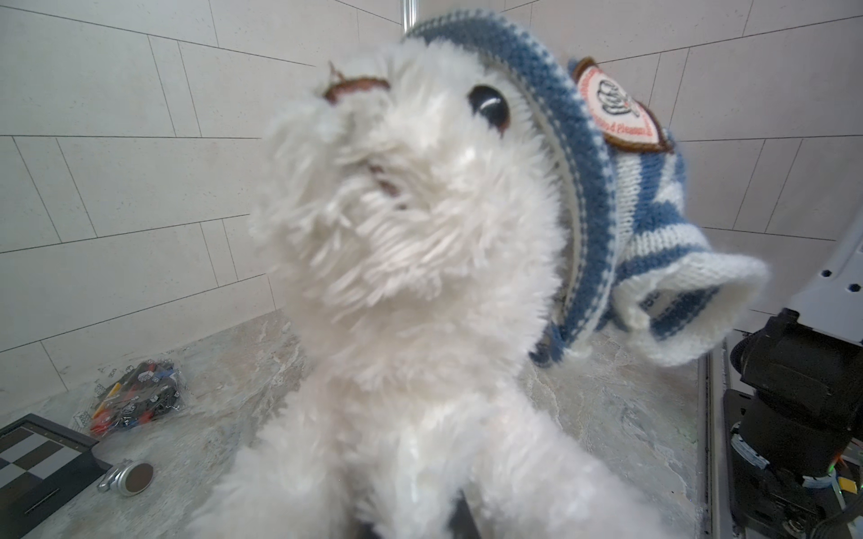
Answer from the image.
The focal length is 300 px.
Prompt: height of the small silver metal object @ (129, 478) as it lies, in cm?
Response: about 2.8 cm

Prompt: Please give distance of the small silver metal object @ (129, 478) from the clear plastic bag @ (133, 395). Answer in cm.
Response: about 14.1 cm

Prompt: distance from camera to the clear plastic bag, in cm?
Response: about 39.8 cm

